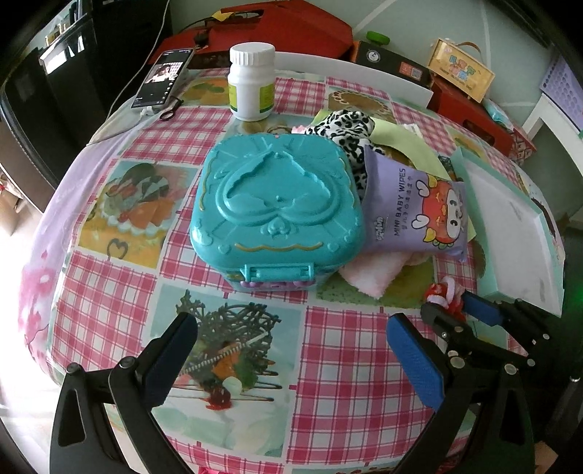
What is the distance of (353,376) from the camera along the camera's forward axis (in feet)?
0.461

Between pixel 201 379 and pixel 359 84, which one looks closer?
pixel 201 379

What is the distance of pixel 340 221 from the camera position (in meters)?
0.095

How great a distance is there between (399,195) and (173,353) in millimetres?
140

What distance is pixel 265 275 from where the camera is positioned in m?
0.091

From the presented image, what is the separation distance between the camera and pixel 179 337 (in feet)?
0.276

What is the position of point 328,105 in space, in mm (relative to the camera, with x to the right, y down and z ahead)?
(58, -222, 287)

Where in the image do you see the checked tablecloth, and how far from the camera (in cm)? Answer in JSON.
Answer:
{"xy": [350, 365], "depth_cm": 14.5}

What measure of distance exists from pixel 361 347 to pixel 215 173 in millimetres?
151

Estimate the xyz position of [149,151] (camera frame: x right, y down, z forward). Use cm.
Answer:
(-17.3, -12.3, 21.5)

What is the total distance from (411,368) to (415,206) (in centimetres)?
9.2

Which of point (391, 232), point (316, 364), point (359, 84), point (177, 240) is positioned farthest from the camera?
point (359, 84)

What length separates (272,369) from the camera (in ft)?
0.460

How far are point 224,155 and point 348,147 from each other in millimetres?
79

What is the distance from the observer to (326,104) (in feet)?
0.942

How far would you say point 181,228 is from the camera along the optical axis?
0.592 ft

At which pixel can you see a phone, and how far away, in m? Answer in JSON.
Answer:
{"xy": [160, 78], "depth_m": 0.257}

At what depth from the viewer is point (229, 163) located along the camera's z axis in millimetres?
104
